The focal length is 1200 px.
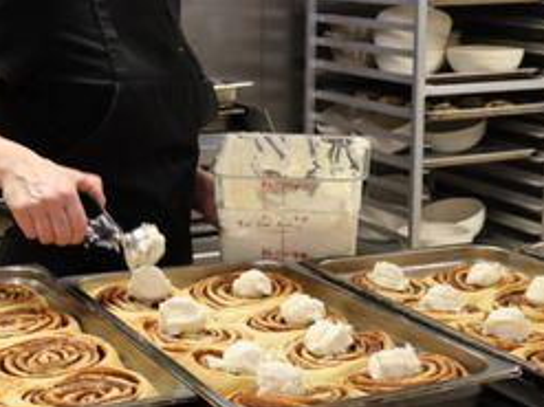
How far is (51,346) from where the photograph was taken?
1486mm

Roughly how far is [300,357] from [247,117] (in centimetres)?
226

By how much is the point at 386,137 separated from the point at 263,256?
5.88 ft

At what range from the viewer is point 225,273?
1815mm

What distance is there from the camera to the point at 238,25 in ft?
13.7

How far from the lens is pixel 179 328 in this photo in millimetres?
1542

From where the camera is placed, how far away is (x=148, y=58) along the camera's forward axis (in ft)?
6.87

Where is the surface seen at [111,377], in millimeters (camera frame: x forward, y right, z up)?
(1394, -187, -202)

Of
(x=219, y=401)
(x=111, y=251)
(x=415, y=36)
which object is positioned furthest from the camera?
(x=415, y=36)

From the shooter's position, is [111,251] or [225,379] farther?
[111,251]

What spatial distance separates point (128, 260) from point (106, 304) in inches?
4.0

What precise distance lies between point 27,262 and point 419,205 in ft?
5.70

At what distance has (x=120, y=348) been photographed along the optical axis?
4.89 feet

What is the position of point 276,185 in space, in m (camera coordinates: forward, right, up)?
(1.92, 0.01, 0.03)

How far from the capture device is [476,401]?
141 centimetres

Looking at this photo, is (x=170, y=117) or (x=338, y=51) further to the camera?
(x=338, y=51)

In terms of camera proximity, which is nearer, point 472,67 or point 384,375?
point 384,375

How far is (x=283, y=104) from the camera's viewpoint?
4.31m

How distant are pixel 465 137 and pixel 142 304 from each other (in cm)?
221

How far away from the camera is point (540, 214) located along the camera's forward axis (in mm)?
3801

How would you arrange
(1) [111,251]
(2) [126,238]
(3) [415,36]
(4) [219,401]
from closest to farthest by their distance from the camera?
(4) [219,401]
(2) [126,238]
(1) [111,251]
(3) [415,36]

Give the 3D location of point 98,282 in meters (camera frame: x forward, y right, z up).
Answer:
(1.73, -0.25, -0.11)

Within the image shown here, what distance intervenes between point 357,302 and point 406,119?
2.08 m
